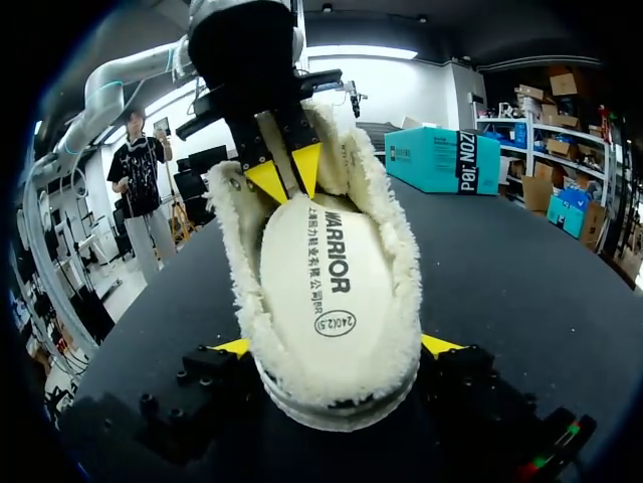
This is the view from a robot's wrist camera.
The distance between the lens and the insole seen at (318,278) is 9 centimetres.
A straight line from the spot at pixel (377,322) to the insole seen at (318,278) would be 3 centimetres long.
Of the spot at pixel (377,322) and the spot at pixel (509,189), the more remote from the camera is the spot at pixel (509,189).
Measured from the camera, the spot at pixel (434,179) sits behind the spot at pixel (276,252) by 29 centimetres.
Given the spot at pixel (370,338) and the spot at pixel (481,113), the farther one from the lens is the spot at pixel (481,113).
Between the spot at pixel (276,252) and the spot at pixel (481,113), the distance is 418 centimetres.
